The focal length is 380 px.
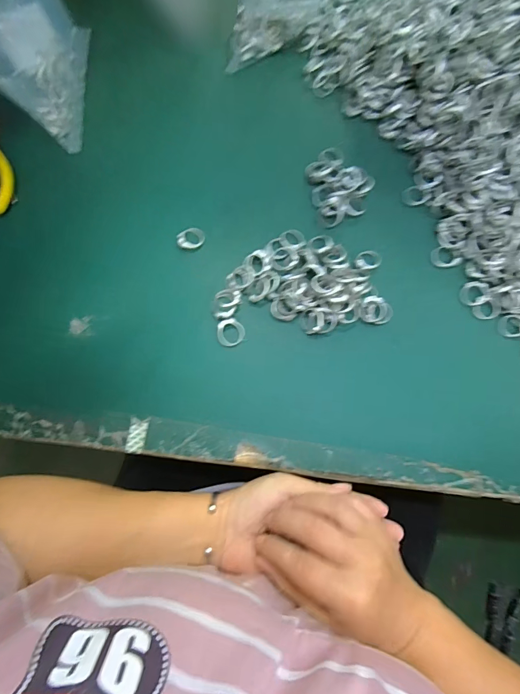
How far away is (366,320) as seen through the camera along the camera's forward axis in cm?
33.3

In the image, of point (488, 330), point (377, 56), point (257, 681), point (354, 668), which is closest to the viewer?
point (257, 681)

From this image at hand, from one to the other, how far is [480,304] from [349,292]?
0.118 meters

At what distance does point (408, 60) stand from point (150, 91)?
0.813 feet

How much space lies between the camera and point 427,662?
0.247 m

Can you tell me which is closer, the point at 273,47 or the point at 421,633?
the point at 421,633

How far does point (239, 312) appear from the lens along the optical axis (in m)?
0.331

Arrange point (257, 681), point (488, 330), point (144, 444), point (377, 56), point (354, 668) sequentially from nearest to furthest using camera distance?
point (257, 681), point (354, 668), point (144, 444), point (488, 330), point (377, 56)

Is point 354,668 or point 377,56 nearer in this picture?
point 354,668

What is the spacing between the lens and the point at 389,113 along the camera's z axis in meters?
0.377

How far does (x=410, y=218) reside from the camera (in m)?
0.362

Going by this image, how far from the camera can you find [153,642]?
163 millimetres

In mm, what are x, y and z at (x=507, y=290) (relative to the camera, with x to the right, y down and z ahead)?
(209, -46, 333)

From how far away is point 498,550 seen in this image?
92.1 cm

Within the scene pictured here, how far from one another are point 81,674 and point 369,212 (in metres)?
0.381

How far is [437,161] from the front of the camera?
1.197 feet

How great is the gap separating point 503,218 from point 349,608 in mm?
325

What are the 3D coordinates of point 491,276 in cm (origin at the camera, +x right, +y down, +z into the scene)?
(20.0, -6.0, 34.0)

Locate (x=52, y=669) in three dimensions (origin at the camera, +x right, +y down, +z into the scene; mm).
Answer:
(-83, 129, 141)

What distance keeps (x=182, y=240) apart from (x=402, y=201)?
208 mm

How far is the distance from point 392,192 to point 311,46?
0.179 metres

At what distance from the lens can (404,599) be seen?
0.261 metres
